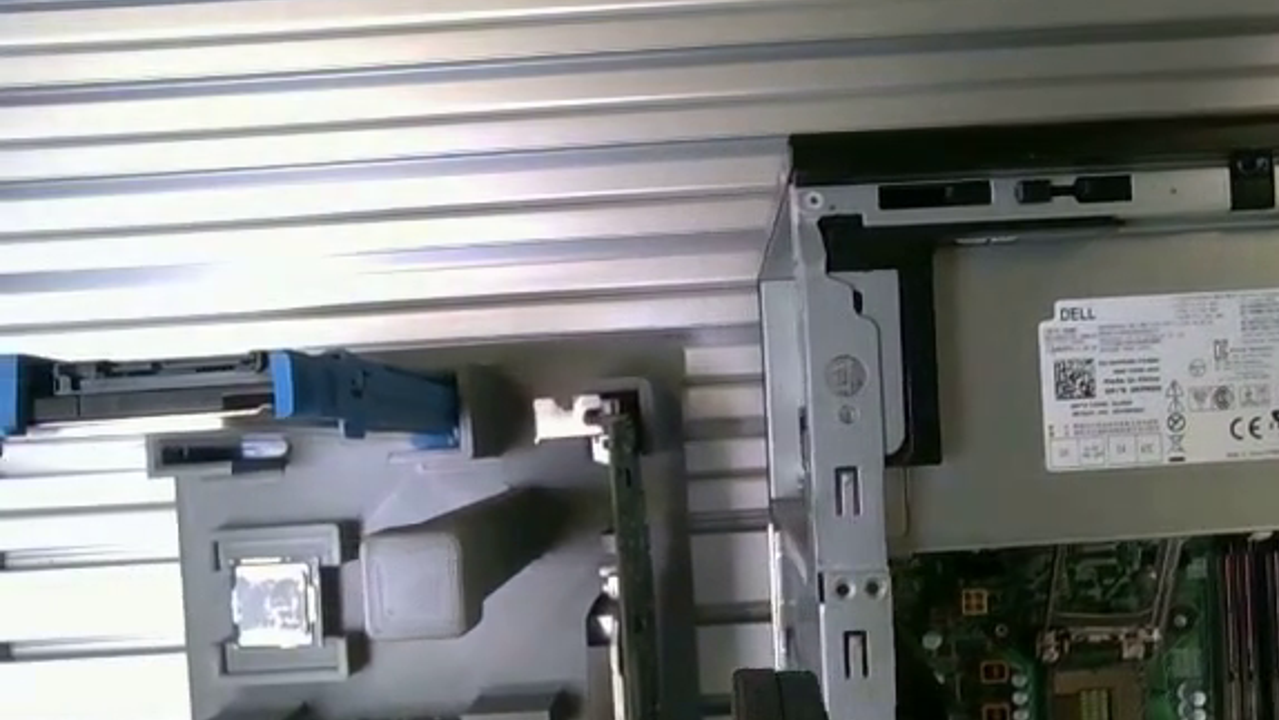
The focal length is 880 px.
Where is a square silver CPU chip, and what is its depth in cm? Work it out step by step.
Location: (275, 594)
Endpoints: (232, 604), (319, 604)
Span in the image = 319 − 232 = 87 px
Real span ≈ 3.6 cm
Distance from the camera = focal length × real span / span in the image = 880 × 3.6 / 87 = 36.4 cm
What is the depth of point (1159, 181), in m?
0.21
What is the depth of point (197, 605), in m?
0.37
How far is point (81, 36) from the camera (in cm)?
37.6
